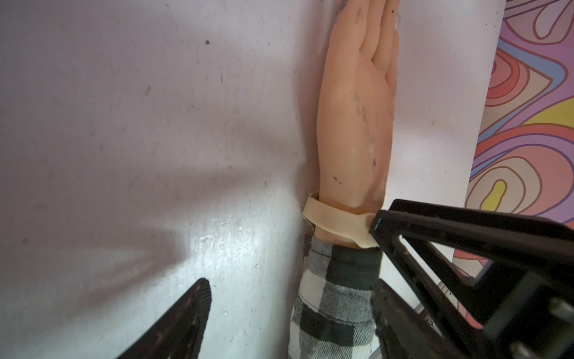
<question>The spot at pixel (x=93, y=281) is how far from the camera (m)? No need to be exact.</question>
<answer>Approx. 0.09 m.</answer>
<question>Need depth of the spot at pixel (x=383, y=187) from the camera. [m] No need to be exact.</question>
<answer>Approx. 0.15 m.</answer>
<question>Between the spot at pixel (x=190, y=262) and the spot at pixel (x=93, y=281), what's the distance (m)? No need to be exact.</question>
<answer>Approx. 0.04 m.</answer>
<question>If I drew a straight line from the spot at pixel (x=305, y=295) to the spot at pixel (x=464, y=41), how long would it be (m)? No need to be exact.</question>
<answer>Approx. 0.44 m.</answer>
<question>Let me know the depth of the spot at pixel (x=464, y=41). [m] No need to be exact.</question>
<answer>Approx. 0.33 m.</answer>
<question>how far away is the spot at pixel (x=336, y=263) from the spot at pixel (x=383, y=187)
[m] No need to be exact.</question>
<answer>Approx. 0.06 m.</answer>
<question>From where this photo was taken, how far away is the spot at pixel (x=499, y=115) (m)? No need to be exact.</question>
<answer>Approx. 0.52 m.</answer>
